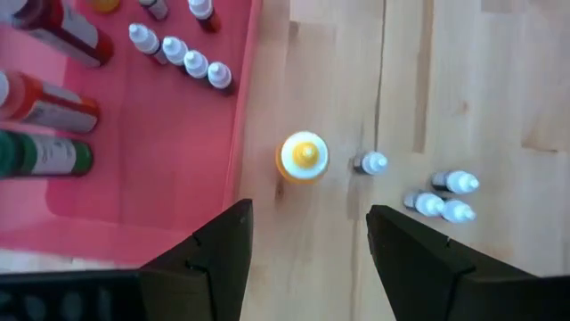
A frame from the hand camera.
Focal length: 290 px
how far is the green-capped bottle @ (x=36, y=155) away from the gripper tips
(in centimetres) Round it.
about 21 centimeters
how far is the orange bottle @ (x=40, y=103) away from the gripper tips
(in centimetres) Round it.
about 21 centimeters
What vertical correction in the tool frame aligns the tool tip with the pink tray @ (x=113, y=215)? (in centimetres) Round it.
8 centimeters down
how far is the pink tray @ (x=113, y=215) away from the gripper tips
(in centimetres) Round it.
about 22 centimeters
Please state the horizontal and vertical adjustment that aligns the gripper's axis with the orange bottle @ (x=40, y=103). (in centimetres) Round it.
18 centimeters left, then 3 centimeters up
